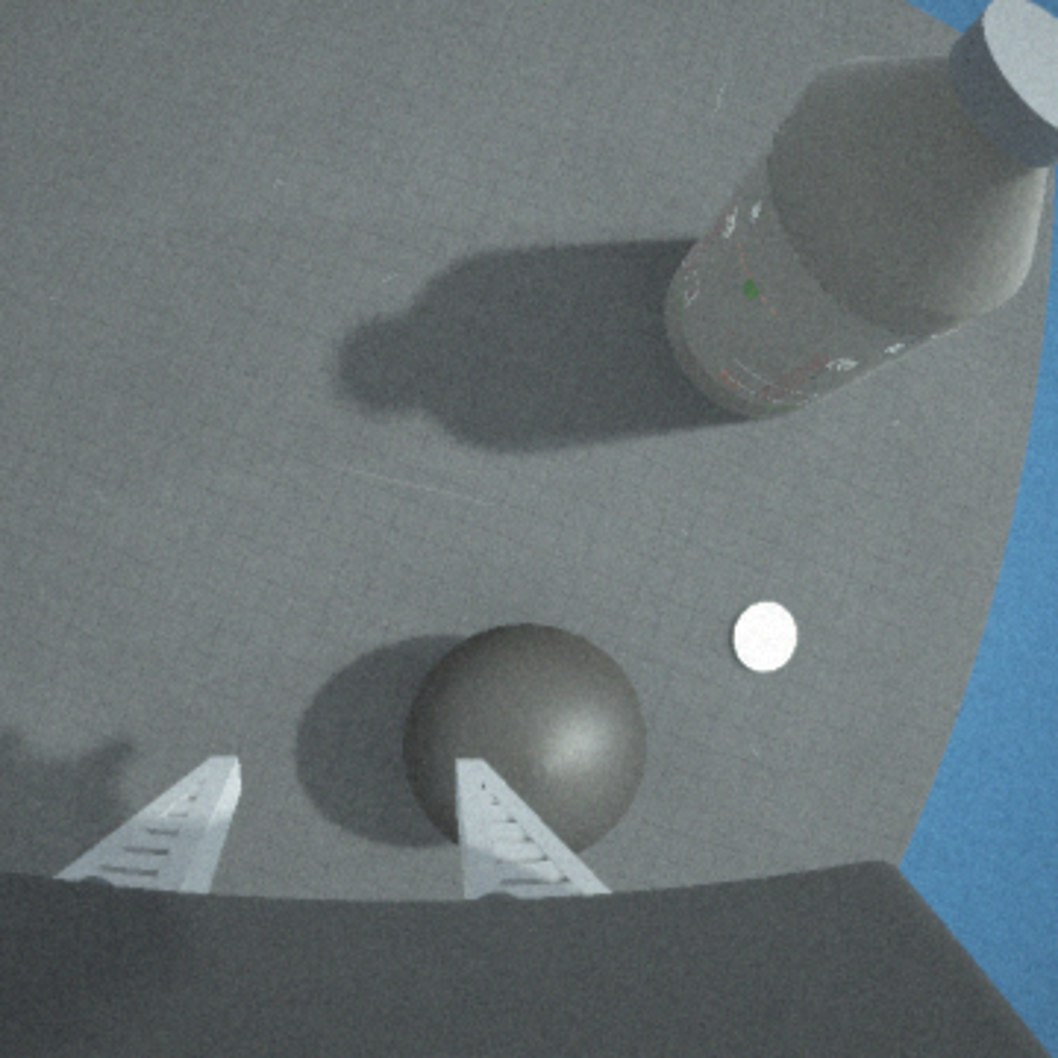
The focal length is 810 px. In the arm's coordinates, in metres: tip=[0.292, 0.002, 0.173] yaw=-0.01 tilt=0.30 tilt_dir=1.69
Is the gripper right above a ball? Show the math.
Ball: pixel (530, 730)
Spot straight below the gripper: (395, 681)
Error right in the image ≈ 0.035 m
Error up in the image ≈ -0.004 m
Image right, in the arm's axes = (cos(yaw), sin(yaw)) = (cos(-0.01), sin(-0.01)) = (1.000, -0.010)
Image up, in the arm's axes = (-sin(yaw), cos(yaw)) = (0.010, 1.000)
Move = error right · image right + error up · image up = 0.035 · (1.000, -0.010) + (-0.004) · (0.010, 1.000) = (0.035, -0.004) m
New position = tip + move = (0.292, 0.002) + (0.035, -0.004) = (0.327, -0.002) m
Distance to move = √(0.035² + (-0.004)²) = 0.035 m
Lined up (within 0.02 m)? 0.035 ≥ 0.02, so no
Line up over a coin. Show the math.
Coin: pixel (765, 636)
Spot straight below the gripper: (395, 681)
Error right in the image ≈ 0.120 m
Error up in the image ≈ 0.012 m
Image right, in the arm's axes = (cos(yaw), sin(yaw)) = (cos(-0.01), sin(-0.01)) = (1.000, -0.010)
Image up, in the arm's axes = (-sin(yaw), cos(yaw)) = (0.010, 1.000)
Move = error right · image right + error up · image up = 0.120 · (1.000, -0.010) + 0.012 · (0.010, 1.000) = (0.120, 0.011) m
New position = tip + move = (0.292, 0.002) + (0.120, 0.011) = (0.412, 0.013) m
Distance to move = √(0.120² + 0.011²) = 0.121 m
Lined up before moving (within 0.02 m)? 0.121 ≥ 0.02, so no
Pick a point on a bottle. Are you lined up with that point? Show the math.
Bottle: pixel (883, 213)
Spot straight below the gripper: (395, 681)
Error right in the image ≈ 0.102 m
Error up in the image ≈ 0.100 m
Image right, in the arm's axes = (cos(yaw), sin(yaw)) = (cos(-0.01), sin(-0.01)) = (1.000, -0.010)
Image up, in the arm's axes = (-sin(yaw), cos(yaw)) = (0.010, 1.000)
Move = error right · image right + error up · image up = 0.102 · (1.000, -0.010) + 0.100 · (0.010, 1.000) = (0.103, 0.099) m
New position = tip + move = (0.292, 0.002) + (0.103, 0.099) = (0.395, 0.101) m
Distance to move = √(0.103² + 0.099²) = 0.143 m
Lined up (within 0.02 m)? 0.143 ≥ 0.02, so no
